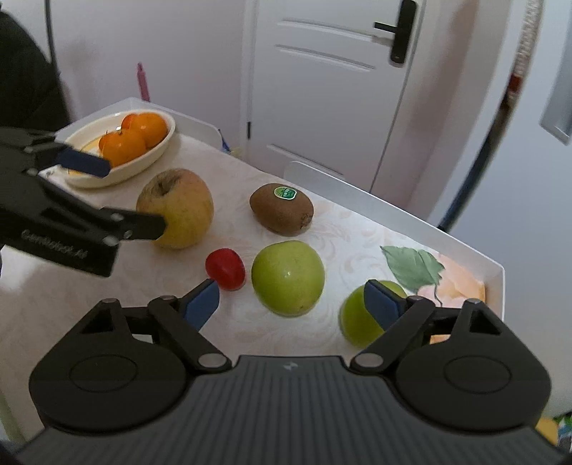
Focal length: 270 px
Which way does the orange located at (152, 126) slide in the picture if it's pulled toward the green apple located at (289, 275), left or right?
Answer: right
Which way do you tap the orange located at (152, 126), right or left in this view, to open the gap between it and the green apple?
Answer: left
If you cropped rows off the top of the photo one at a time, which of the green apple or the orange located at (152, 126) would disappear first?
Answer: the orange
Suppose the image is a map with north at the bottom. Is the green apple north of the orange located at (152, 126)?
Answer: yes
